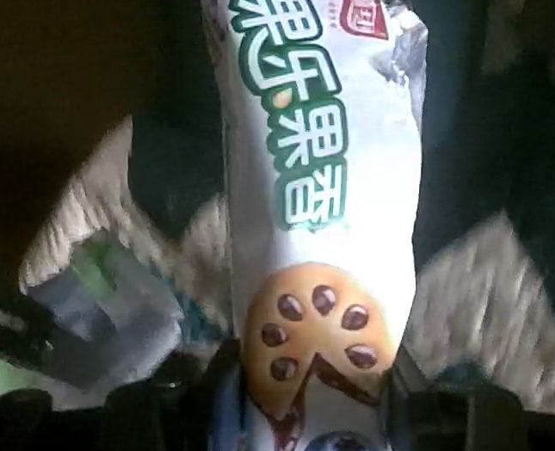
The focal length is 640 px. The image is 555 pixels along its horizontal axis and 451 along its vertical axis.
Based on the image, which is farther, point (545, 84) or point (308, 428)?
point (545, 84)

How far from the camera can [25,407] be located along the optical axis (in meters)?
0.087

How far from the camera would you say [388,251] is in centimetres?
12.5

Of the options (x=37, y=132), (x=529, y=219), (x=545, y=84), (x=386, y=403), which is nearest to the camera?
(x=386, y=403)

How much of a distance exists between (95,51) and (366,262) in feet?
2.931

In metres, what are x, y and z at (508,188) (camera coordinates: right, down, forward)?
(0.137, -0.022, 0.359)

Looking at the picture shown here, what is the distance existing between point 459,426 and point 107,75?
3.109 feet

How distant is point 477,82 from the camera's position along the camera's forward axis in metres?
0.431

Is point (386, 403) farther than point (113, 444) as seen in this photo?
Yes

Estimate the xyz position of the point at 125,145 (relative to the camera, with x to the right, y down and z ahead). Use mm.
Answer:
(-108, -56, 439)

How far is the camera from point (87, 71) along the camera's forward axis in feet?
3.132

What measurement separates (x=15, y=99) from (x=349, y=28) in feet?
3.394

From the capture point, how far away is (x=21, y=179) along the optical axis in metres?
1.082

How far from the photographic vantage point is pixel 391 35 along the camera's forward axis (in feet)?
0.450

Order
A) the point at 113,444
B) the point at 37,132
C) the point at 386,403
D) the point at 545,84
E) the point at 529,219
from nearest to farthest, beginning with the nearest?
the point at 113,444 < the point at 386,403 < the point at 529,219 < the point at 545,84 < the point at 37,132

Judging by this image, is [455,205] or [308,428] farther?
[455,205]

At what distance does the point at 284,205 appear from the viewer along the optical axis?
0.125m

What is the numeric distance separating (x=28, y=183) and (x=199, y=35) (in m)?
0.825

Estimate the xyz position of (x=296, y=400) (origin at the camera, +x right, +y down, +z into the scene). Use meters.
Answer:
(0.003, 0.034, 0.119)

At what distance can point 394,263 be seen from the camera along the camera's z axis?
125mm

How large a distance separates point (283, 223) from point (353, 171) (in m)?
0.018

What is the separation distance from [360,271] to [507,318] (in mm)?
223

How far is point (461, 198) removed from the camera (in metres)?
0.359
